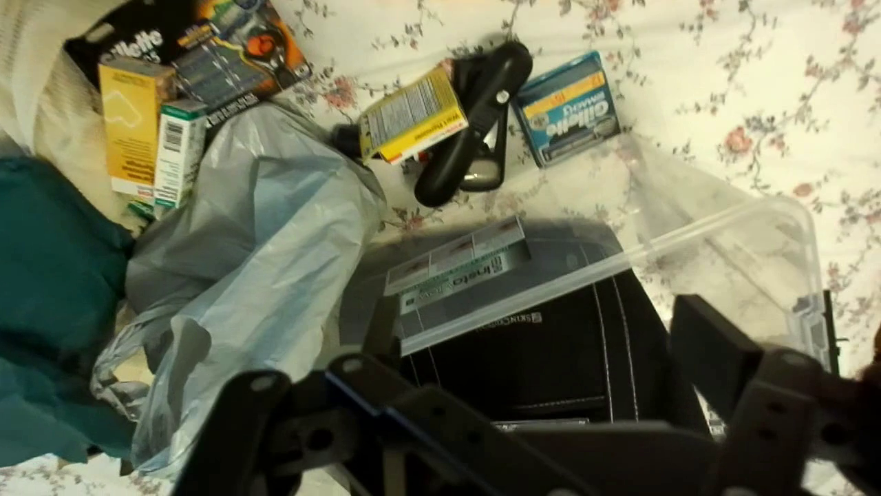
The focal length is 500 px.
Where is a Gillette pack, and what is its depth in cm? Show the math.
Position in the image: (564, 105)
Opposite edges: (523, 129), (610, 91)
Size in the image = sqrt((610 - 523)**2 + (129 - 91)**2) = 95 px
True size ~ 9.3 cm
Depth = focal length * true size / size in the image = 500 * 9.3 / 95 = 48.9 cm
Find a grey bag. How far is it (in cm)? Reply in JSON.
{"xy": [264, 187], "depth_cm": 48.7}
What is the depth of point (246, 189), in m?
0.511
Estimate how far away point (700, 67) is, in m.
0.523
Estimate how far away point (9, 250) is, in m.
0.454
